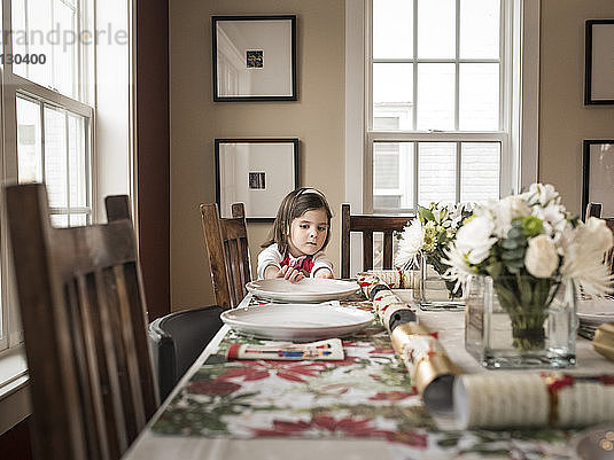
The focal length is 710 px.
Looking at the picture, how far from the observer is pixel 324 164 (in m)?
3.68

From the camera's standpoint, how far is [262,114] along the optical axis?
12.1 ft

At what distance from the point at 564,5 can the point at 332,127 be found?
4.45ft

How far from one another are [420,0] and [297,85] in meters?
0.80

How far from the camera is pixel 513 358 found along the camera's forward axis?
104 cm

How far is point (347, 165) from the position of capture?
12.0ft

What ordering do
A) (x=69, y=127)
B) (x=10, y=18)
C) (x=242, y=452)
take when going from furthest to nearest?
(x=69, y=127) > (x=10, y=18) > (x=242, y=452)

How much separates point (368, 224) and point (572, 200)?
157cm

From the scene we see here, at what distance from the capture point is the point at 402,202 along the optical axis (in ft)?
12.4

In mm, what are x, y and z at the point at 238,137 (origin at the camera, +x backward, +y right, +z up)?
(-3675, -359, 485)

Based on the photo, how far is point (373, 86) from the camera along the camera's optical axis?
149 inches

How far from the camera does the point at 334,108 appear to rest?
12.1 feet

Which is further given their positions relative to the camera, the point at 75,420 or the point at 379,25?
the point at 379,25

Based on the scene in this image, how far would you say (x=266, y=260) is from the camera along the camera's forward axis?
2548 millimetres

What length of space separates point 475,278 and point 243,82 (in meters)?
2.72

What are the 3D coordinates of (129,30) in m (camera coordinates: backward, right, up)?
(-2.99, -0.76, 0.85)

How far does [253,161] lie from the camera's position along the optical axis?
3673 mm

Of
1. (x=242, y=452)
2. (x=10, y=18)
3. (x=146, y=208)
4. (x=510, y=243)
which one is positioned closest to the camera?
(x=242, y=452)

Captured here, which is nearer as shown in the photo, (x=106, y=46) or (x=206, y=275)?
(x=106, y=46)

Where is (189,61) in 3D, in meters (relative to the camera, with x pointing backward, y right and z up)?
(-3.67, -0.61, 0.88)

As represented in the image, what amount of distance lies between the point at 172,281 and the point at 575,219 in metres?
2.88

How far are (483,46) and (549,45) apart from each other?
331 millimetres
